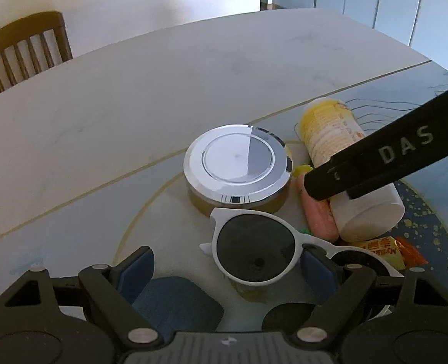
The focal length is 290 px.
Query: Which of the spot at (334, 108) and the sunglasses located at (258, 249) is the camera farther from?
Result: spot at (334, 108)
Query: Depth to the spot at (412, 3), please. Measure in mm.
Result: 1356
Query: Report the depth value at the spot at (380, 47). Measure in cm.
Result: 37.6
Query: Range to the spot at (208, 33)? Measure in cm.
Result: 40.4
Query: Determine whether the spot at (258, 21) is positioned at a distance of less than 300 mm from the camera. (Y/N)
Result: N
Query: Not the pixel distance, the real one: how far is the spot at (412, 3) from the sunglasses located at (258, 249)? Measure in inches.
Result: 85.0
